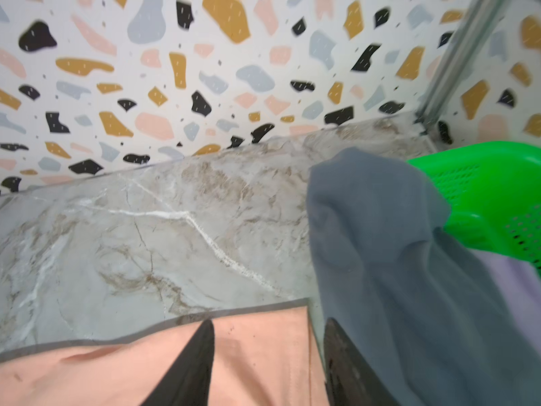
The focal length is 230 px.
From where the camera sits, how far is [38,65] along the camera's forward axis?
29.1 cm

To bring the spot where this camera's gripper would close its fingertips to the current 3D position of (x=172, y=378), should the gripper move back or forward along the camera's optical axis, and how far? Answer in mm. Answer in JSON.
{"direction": "back", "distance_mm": 30}

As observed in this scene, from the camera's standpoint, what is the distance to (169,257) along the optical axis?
33.5 centimetres

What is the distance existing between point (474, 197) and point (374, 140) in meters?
0.16

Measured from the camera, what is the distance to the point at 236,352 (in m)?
0.27

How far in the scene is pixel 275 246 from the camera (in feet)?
1.07

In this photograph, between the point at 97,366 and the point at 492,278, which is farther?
the point at 97,366

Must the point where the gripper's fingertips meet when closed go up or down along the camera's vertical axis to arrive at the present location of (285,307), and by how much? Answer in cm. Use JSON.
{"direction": "down", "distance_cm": 7.2}

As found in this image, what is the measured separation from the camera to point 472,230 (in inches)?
11.83

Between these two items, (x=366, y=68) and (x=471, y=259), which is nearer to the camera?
(x=471, y=259)

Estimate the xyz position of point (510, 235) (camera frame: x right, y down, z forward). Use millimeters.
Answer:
(293, 37, 281)

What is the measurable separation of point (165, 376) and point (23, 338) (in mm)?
401

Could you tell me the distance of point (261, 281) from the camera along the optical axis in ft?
1.00

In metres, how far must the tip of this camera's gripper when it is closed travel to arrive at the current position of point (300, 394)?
0.21

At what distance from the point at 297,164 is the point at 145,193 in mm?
268

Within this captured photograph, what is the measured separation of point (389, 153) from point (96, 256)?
0.49 m

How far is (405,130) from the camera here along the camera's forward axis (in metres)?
0.40

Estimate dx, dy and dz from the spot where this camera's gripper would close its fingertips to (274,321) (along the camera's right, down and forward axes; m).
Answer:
(0.007, 0.087, 0.185)

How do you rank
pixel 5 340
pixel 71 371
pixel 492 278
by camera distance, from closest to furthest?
pixel 492 278, pixel 71 371, pixel 5 340

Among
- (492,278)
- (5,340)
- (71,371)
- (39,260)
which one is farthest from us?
(39,260)

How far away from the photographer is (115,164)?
44.3 centimetres

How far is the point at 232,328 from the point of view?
282mm

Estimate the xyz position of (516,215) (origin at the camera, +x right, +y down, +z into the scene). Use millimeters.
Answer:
(291, 13, 271)

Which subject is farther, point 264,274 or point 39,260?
point 39,260

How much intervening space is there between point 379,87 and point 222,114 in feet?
0.90

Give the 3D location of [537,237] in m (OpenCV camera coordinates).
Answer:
(0.299, 0.036, 0.258)

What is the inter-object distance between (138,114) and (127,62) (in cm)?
7.9
